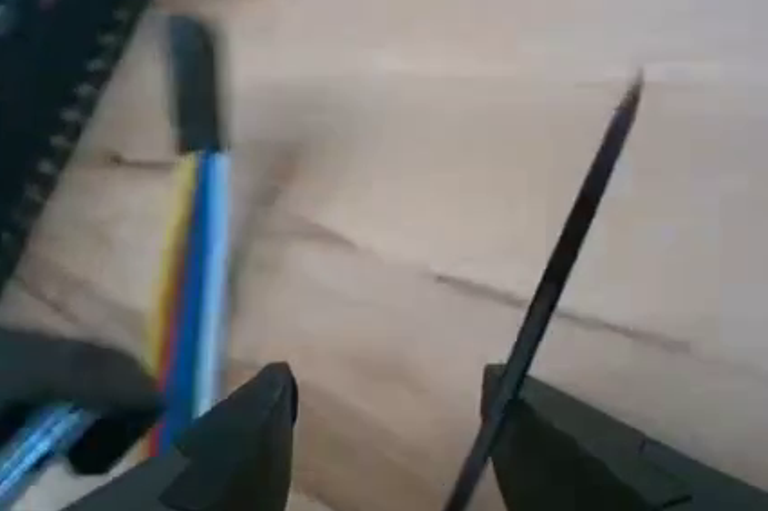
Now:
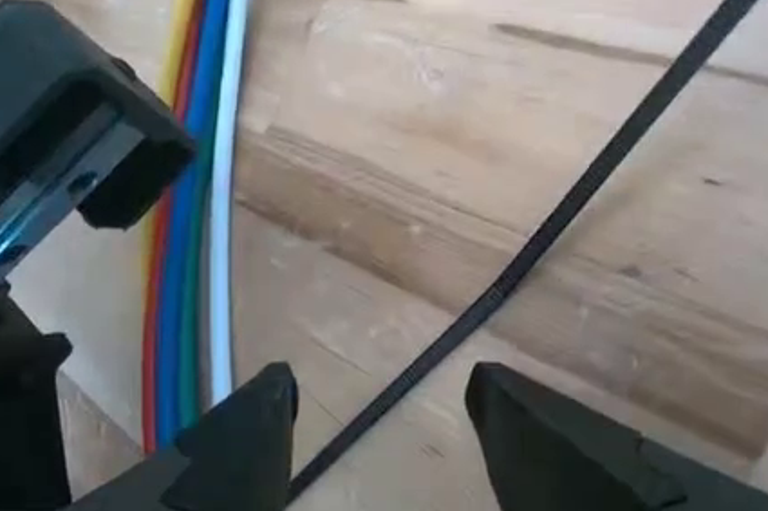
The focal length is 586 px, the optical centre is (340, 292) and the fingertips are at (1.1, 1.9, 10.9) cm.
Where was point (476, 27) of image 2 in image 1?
[417, 276]
